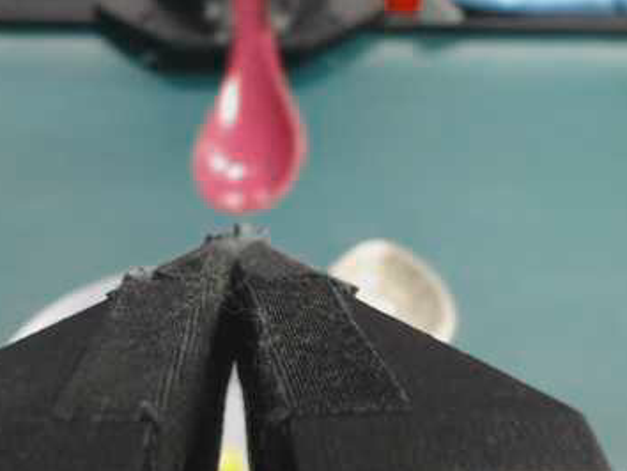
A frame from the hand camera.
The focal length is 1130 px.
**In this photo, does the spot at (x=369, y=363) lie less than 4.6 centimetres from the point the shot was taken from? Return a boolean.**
False

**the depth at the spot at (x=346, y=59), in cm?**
75 centimetres.

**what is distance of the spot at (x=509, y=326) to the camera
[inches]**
21 inches.

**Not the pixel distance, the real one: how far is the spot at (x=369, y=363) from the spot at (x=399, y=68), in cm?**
68 centimetres.

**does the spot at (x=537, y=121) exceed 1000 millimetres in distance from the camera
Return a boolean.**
False

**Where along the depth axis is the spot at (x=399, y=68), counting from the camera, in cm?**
74 centimetres.

